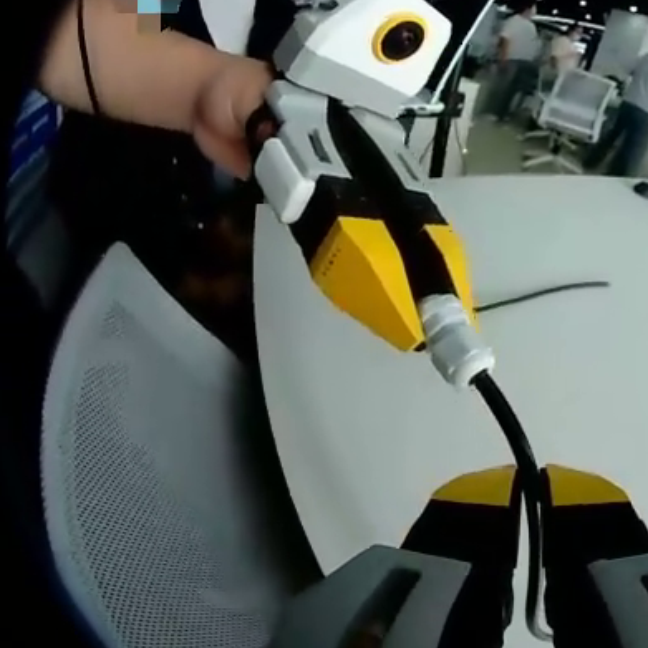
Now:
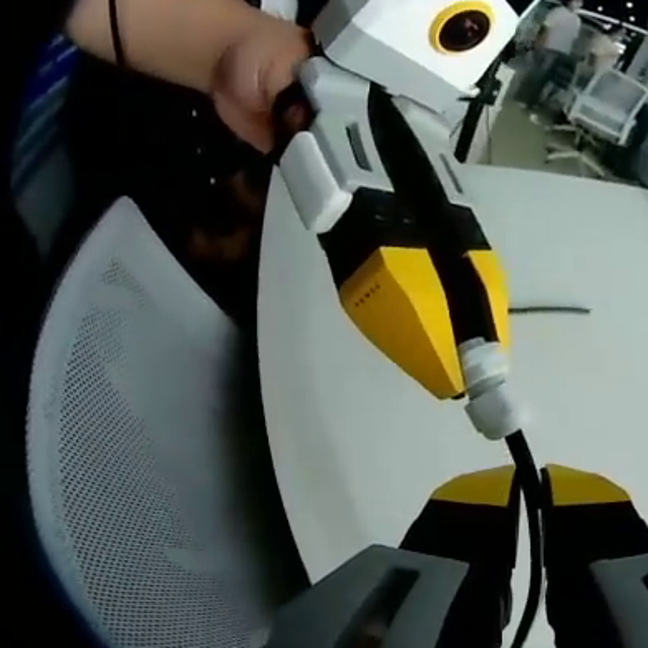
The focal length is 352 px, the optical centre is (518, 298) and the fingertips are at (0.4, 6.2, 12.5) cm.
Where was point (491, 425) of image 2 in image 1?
[453, 367]
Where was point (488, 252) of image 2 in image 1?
[445, 227]
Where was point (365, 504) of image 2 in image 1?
[375, 515]
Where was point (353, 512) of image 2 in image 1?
[364, 524]
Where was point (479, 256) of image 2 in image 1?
[436, 229]
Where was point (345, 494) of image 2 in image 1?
[354, 504]
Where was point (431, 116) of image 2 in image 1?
[385, 122]
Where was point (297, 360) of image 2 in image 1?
[299, 378]
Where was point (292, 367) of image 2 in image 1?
[295, 385]
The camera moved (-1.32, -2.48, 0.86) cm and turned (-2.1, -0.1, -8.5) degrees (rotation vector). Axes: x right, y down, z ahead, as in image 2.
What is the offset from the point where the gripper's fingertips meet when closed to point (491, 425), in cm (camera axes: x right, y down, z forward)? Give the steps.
In image 1: (453, 367)
Lens distortion: small
Corrected for the turn = (453, 367) rotated by (2.1, 0.1, 8.5) degrees = (446, 343)
Disparity in y = 343 - 425 = -82 px
Pixels from centre = 343 - 298 = 45 px
Depth = (focal length × move down - pixels from centre × move ahead) / disparity = (352 × (-2.48) - 45 × 0.86) / (-82) = (-872.96 - 38.7) / (-82) = -911.66 / (-82) = 11.1 cm
Right of the camera ≈ -0.9 cm
Down from the camera ≈ 4.2 cm
From the fingertips = (right, down, depth) - fingertips = (-0.9, 4.2, 11.1) - (0.4, 6.2, 12.5) = (-1.3, -2.0, -1.4) cm
Between the fingers? no
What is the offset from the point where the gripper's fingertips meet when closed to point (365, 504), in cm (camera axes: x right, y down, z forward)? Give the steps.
In image 1: (375, 515)
Lens distortion: too large to triangulate
Depth by eye ≈ 21.8 cm
Right of the camera ≈ -11.8 cm
Down from the camera ≈ 15.9 cm
From the fingertips = (right, down, depth) - fingertips = (-11.8, 15.9, 21.8) - (0.4, 6.2, 12.5) = (-12.2, 9.7, 9.3) cm
Between the fingers? no
